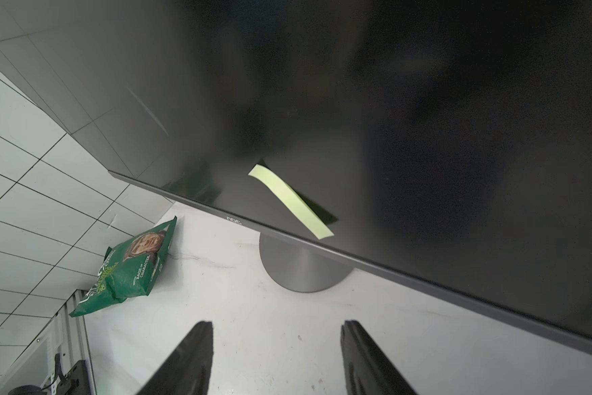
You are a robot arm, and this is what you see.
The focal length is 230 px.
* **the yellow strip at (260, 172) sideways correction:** Left: 1.4 centimetres
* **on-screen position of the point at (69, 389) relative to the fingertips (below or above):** Below
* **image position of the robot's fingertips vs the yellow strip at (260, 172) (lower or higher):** Lower
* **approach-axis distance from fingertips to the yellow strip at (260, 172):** 9.5 centimetres
